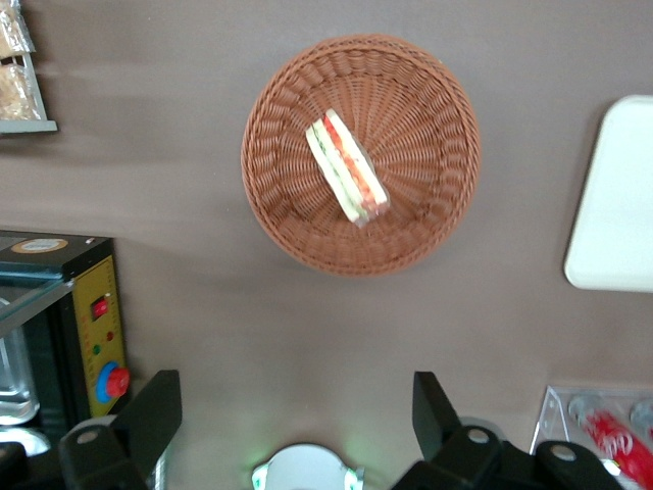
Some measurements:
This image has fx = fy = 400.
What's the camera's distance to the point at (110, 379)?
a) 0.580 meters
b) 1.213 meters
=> a
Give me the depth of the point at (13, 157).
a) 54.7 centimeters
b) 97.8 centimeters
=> a
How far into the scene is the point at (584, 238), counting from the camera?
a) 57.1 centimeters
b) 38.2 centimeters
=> a
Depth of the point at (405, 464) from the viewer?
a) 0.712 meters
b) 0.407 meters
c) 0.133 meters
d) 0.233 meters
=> a
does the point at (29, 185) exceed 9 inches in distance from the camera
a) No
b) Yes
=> b
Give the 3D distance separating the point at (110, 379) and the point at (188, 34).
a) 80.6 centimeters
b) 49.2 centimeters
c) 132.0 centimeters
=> b
